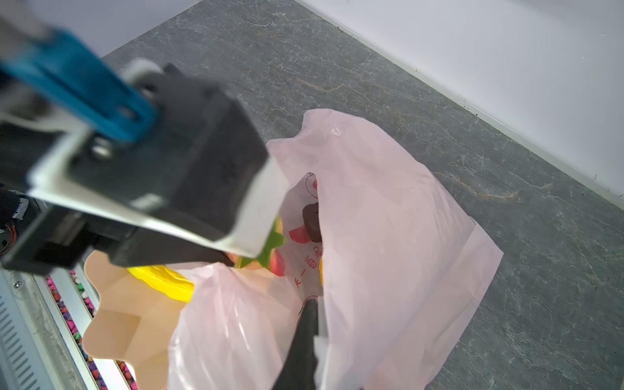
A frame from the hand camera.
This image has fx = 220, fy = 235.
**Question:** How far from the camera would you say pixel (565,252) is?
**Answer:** Approx. 36 centimeters

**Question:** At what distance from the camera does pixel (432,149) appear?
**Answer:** Approx. 43 centimeters

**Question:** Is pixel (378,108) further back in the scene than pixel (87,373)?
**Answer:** Yes

